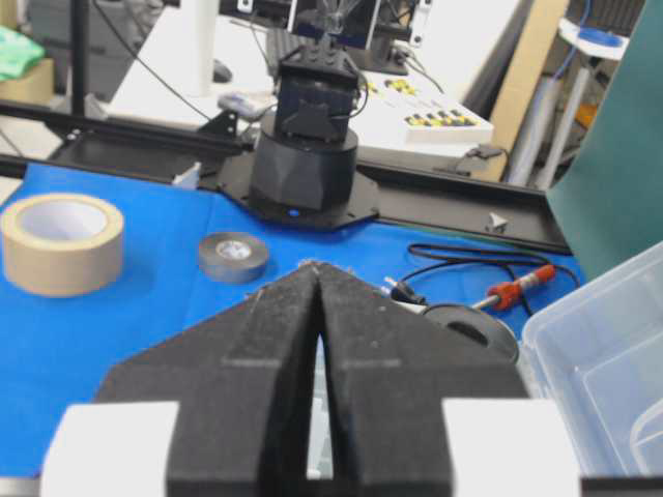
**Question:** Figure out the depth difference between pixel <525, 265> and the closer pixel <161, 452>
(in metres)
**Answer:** 0.688 m

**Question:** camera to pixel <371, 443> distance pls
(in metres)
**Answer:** 0.076 m

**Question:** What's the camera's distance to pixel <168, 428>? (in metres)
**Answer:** 0.078 m

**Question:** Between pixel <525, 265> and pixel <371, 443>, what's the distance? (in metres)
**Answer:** 0.723 m

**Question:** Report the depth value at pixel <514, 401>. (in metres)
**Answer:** 0.081 m

